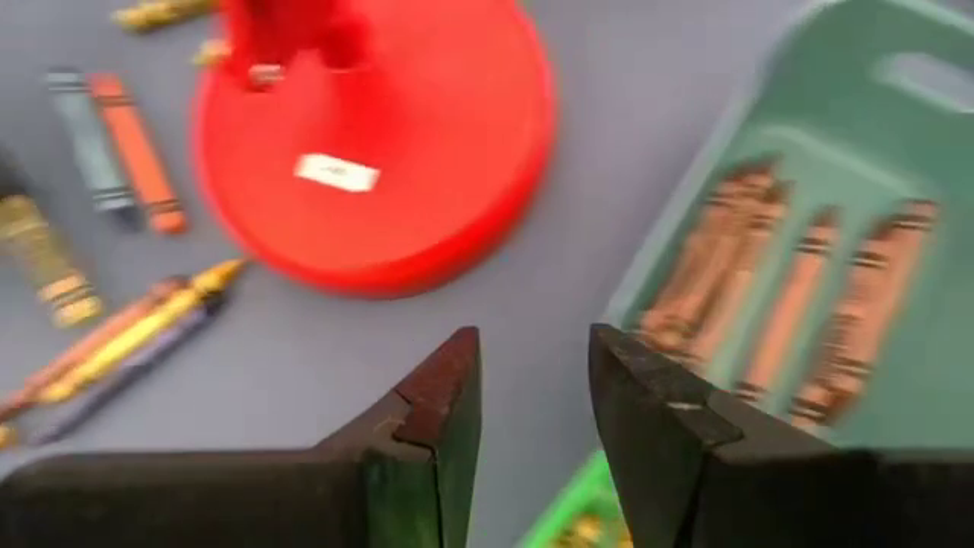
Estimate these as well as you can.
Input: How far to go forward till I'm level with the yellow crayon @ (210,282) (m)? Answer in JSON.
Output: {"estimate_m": 0.09}
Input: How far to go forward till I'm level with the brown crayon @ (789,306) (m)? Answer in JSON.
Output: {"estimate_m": 0.07}
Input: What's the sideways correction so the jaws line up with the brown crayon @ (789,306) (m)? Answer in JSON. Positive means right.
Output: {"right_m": 0.10}
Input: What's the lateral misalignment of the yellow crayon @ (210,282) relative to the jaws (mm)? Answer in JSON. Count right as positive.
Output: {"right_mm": -126}
